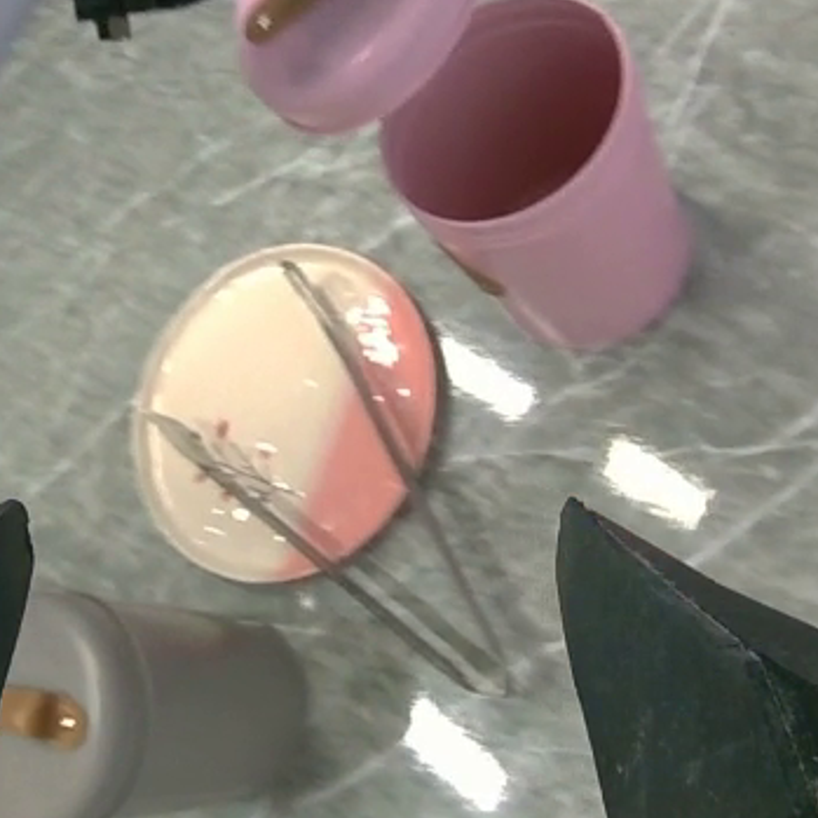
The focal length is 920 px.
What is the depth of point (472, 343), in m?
0.521
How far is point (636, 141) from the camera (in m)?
0.361
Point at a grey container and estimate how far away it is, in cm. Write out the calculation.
Pixel: (191, 699)
Edges: (133, 813), (162, 607)
Apparent size = √((162 − 133)² + (813 − 607)²) = 208 px
Physical size ≈ 9.3 cm
Distance from the camera = focal length × physical size ÷ apparent size = 920 × 9.3 ÷ 208 = 41.1 cm
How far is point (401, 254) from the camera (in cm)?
55.8
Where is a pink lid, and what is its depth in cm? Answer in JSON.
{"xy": [387, 17], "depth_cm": 31.5}
